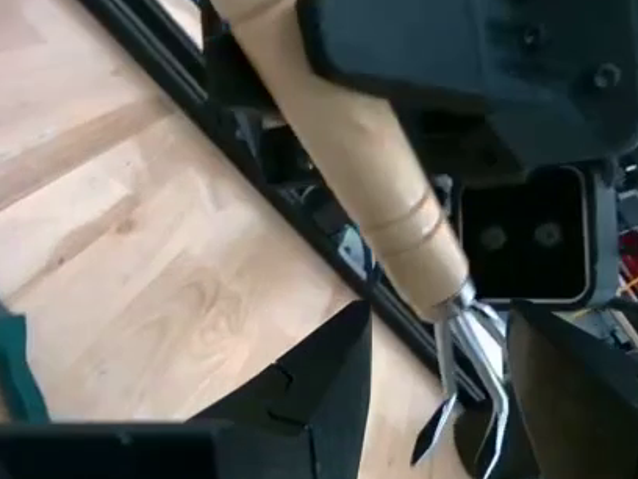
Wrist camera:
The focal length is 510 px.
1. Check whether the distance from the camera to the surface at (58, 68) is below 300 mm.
no
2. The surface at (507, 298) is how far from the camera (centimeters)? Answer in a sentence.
Relative to the camera, the surface at (507, 298) sits at a depth of 16.2 cm.
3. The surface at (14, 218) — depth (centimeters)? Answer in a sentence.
Relative to the camera, the surface at (14, 218) sits at a depth of 33.7 cm.
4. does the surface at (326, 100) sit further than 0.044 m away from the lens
yes
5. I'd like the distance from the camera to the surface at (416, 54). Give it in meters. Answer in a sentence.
In camera coordinates, the surface at (416, 54) has a depth of 0.081 m.
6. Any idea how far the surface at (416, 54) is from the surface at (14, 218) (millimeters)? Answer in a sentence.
A string stretched from the surface at (416, 54) to the surface at (14, 218) would measure 327 mm.
